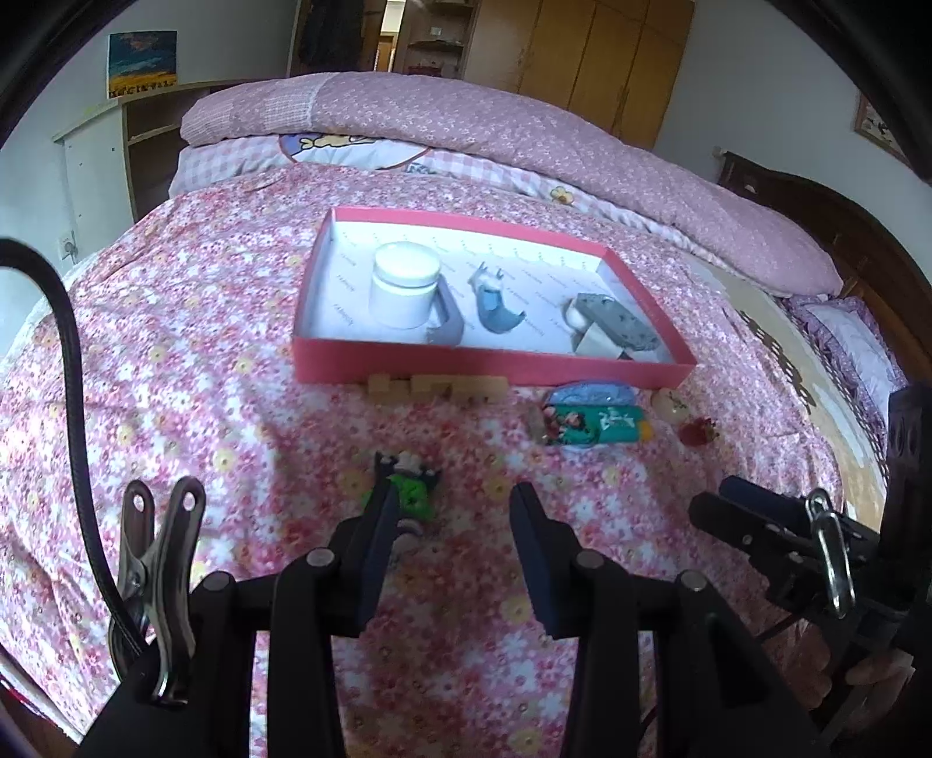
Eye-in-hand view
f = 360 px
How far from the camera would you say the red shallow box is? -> roughly 6.7 inches
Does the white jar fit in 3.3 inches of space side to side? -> yes
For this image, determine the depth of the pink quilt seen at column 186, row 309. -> roughly 7.9 inches
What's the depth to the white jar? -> roughly 7.5 inches
